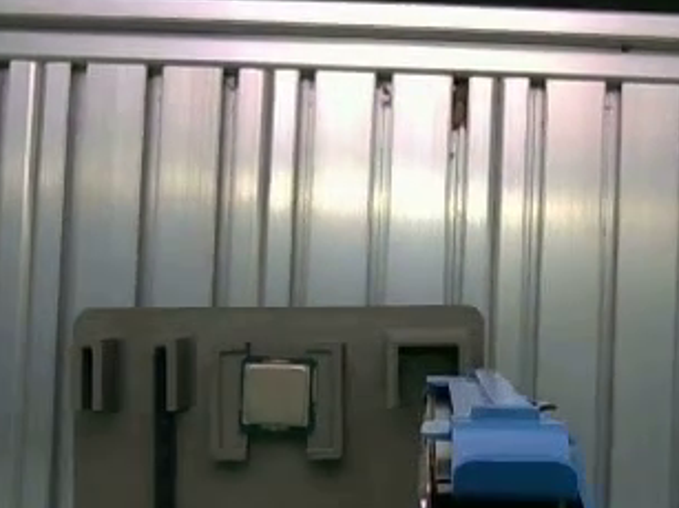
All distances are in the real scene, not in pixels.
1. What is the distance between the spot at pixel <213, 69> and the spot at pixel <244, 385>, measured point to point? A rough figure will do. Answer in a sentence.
Taking depth into account, the spot at pixel <213, 69> and the spot at pixel <244, 385> are 7 inches apart.
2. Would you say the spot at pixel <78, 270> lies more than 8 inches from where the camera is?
Yes.
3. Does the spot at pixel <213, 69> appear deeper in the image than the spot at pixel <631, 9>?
No.
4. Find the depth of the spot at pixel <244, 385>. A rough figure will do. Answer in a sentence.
Seen from the camera, the spot at pixel <244, 385> lies at a depth of 17 inches.
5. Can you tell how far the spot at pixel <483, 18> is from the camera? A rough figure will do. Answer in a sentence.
The scene depth at the spot at pixel <483, 18> is 18 inches.
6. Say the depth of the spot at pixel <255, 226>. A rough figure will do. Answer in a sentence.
The spot at pixel <255, 226> lies at roughly 18 inches from the camera.
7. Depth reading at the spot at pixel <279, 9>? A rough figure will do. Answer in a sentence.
The range from the camera to the spot at pixel <279, 9> is 18 inches.
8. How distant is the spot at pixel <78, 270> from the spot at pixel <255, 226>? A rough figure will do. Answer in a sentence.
The real-world distance between the spot at pixel <255, 226> and the spot at pixel <78, 270> is approximately 4 inches.
